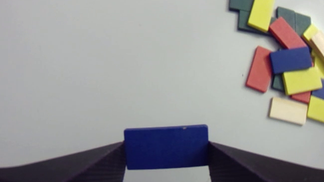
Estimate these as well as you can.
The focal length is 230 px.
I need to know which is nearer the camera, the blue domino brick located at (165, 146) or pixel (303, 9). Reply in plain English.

That would be the blue domino brick located at (165, 146).

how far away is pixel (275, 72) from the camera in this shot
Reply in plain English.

About 191 millimeters.

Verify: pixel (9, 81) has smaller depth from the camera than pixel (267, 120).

no

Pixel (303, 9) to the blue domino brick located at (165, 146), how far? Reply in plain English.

Straight line: 215 millimeters.

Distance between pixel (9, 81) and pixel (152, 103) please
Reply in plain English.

Estimated: 185 millimeters.

